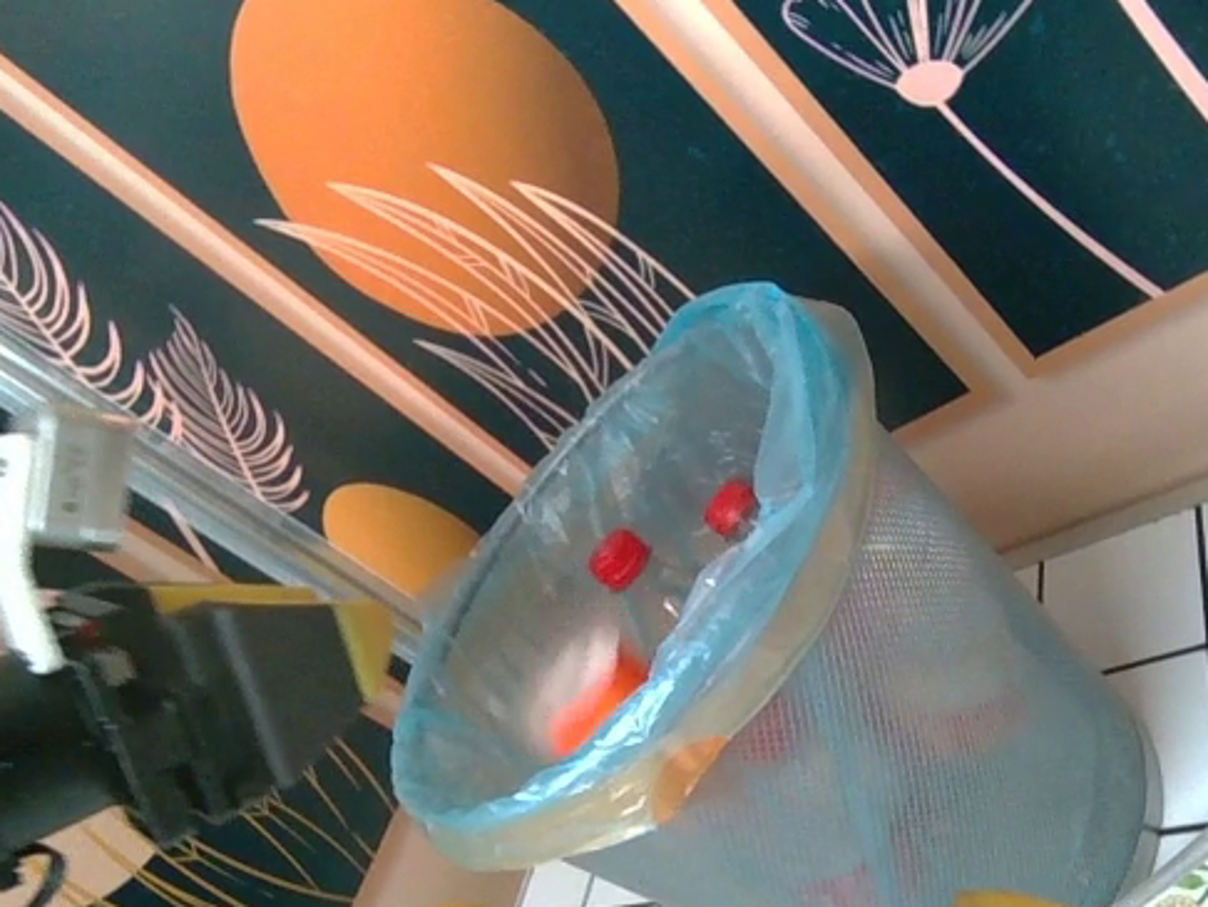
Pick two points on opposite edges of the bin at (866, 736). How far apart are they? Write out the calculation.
Real size ≈ 21.6 cm
Edge pixels: (537, 862), (985, 544)
Apparent size = √((985 - 537)² + (862 - 544)²) = 549 px
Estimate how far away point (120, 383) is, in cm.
78.4
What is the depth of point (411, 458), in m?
0.772
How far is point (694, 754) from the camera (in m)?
0.311
